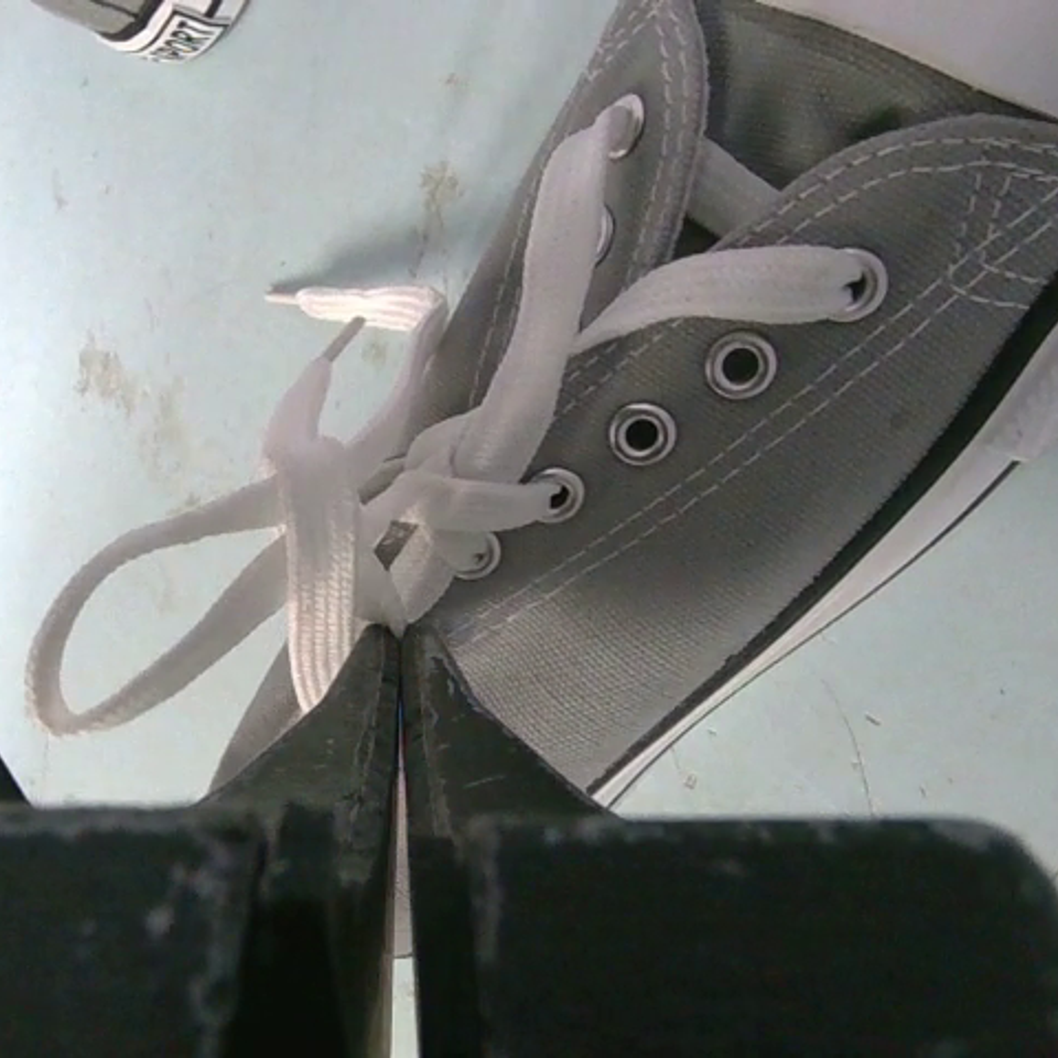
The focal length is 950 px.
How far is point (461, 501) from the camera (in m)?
0.142
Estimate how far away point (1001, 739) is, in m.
0.151
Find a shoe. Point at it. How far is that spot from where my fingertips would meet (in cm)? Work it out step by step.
Where the fingertips would meet: at (397, 644), depth ≈ 14.9 cm
Shoe: at (865, 208), depth ≈ 12.0 cm
Ahead = object depth − fingertip depth = 12.0 − 14.9 = -2.9 cm
Right of the fingertips ≈ 6.0 cm
Down from the fingertips ≈ -5.9 cm
Distance = √(ahead² + right² + down²) = √((-2.9)² + 6.0² + (-5.9)²) = 8.9 cm
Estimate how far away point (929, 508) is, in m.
0.137
